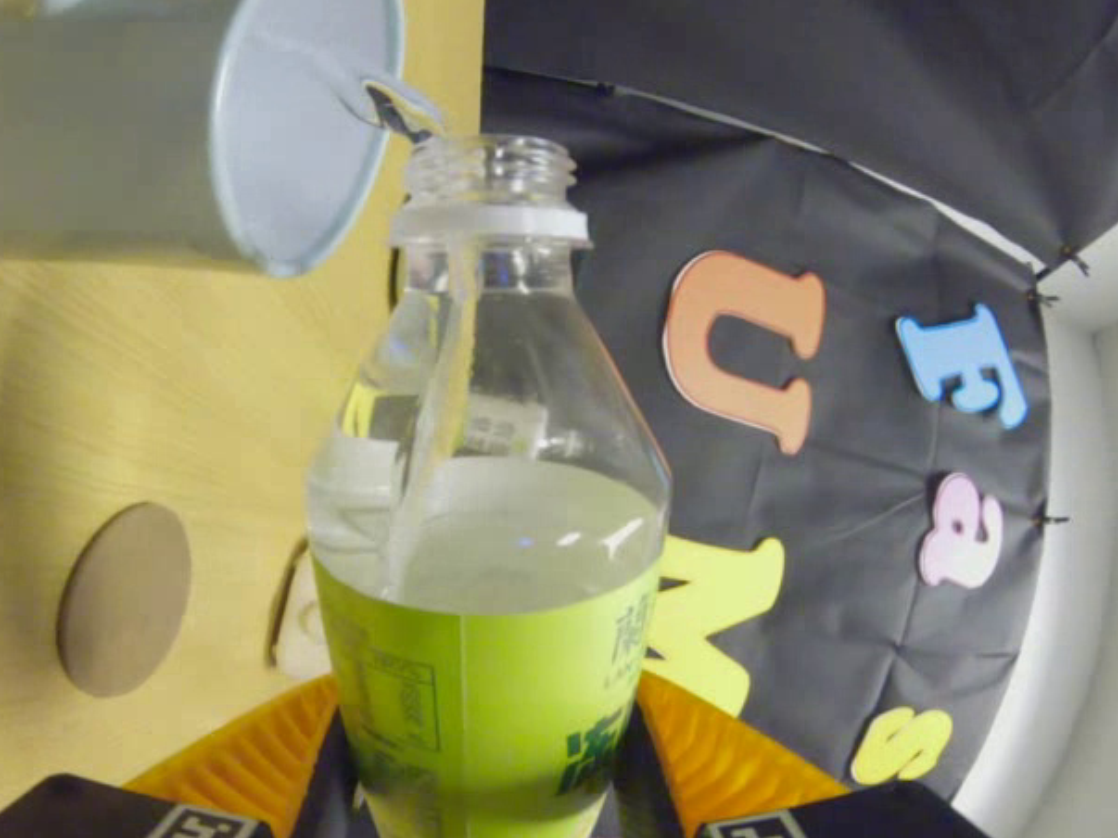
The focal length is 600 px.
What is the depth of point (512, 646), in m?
0.080
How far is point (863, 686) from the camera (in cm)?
78.4
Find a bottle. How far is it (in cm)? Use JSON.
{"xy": [490, 471], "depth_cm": 8.2}
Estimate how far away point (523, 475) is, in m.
0.083
